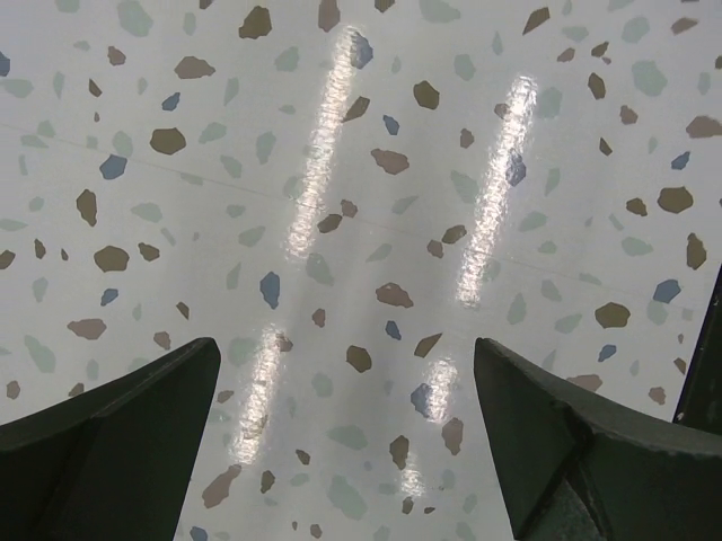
(1) Which one is closer up, the spot at (609, 449) or the spot at (230, 516)? Answer in a sentence.
Solution: It looks like the spot at (609, 449) is nearer.
(2) Compute the depth of the spot at (236, 414) in camera coordinates. Use cm. No need to be exact. Tell me briefly.
Solution: Roughly 24 centimeters from the viewpoint.
(3) What is the distance between the camera and the spot at (481, 495) in cm? No need to be exact. Tell me briefly.
Solution: Approximately 24 centimeters.
(4) How much distance lies between the spot at (527, 304) and the spot at (609, 449), point to point in cm? No need to be exact. Answer in a sentence.
Solution: The distance is about 18 centimeters.
(5) Tell me how far it is between the spot at (634, 325) and the spot at (182, 373). Use cm. No need to be exact. Tell me briefly.
Solution: Best guess: 23 centimeters.
(6) Tell me the distance between the camera and the spot at (634, 325). Use cm. No need to be exact. Answer in a sentence.
Solution: The depth is 24 centimeters.
(7) please estimate depth for the spot at (182, 373)
Use cm. No need to be exact. Tell me briefly.
Solution: Roughly 12 centimeters from the viewpoint.
(8) Find the depth of the spot at (527, 304). Use cm. No need to be exact. Tell me briefly.
Solution: 24 centimeters or so.
